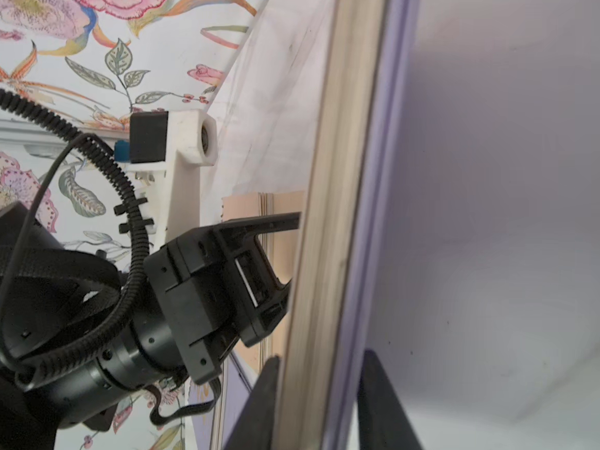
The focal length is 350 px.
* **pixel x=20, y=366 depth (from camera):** 16.9 centimeters
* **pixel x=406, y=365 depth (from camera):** 18.3 centimeters
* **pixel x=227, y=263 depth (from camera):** 19.7 centimeters
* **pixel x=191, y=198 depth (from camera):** 22.7 centimeters
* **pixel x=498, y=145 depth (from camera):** 13.3 centimeters
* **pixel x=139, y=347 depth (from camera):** 19.7 centimeters
